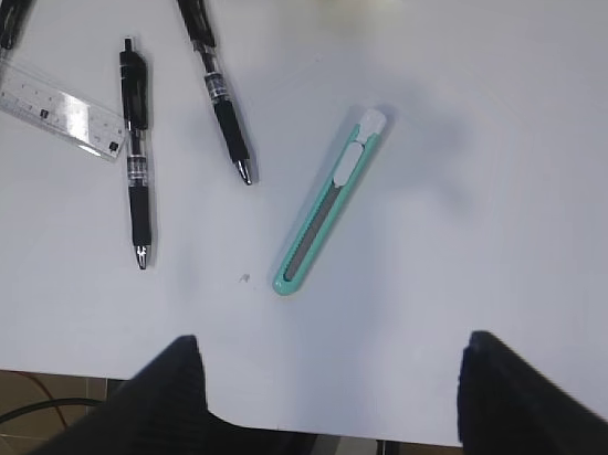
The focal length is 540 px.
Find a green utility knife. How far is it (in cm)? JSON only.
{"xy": [337, 189], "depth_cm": 33.1}
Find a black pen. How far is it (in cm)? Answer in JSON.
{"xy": [1, 29], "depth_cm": 35.9}
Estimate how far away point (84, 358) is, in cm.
36.8
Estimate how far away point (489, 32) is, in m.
0.325
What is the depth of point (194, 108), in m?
0.352
